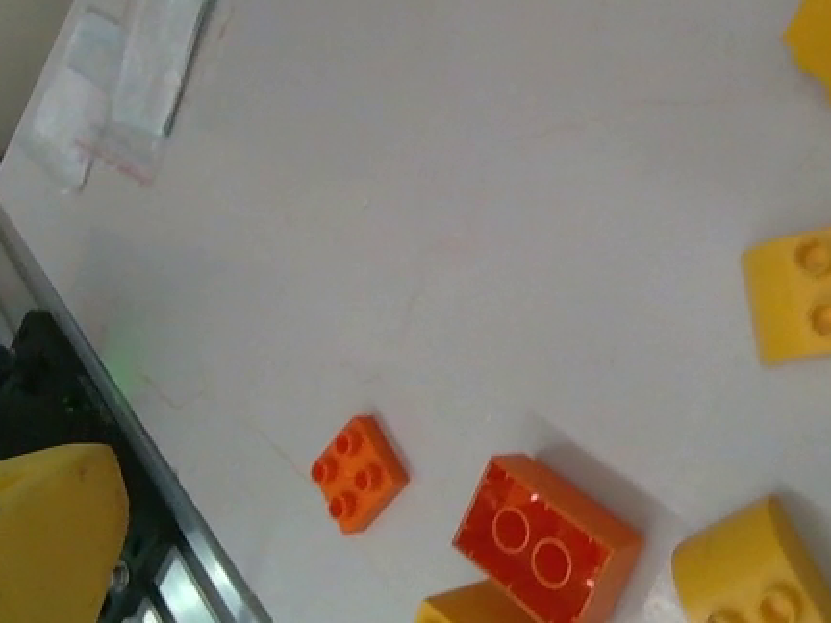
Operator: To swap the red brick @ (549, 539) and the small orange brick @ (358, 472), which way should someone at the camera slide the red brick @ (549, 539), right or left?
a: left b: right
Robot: a
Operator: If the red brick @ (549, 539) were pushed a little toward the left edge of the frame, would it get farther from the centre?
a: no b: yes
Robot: a
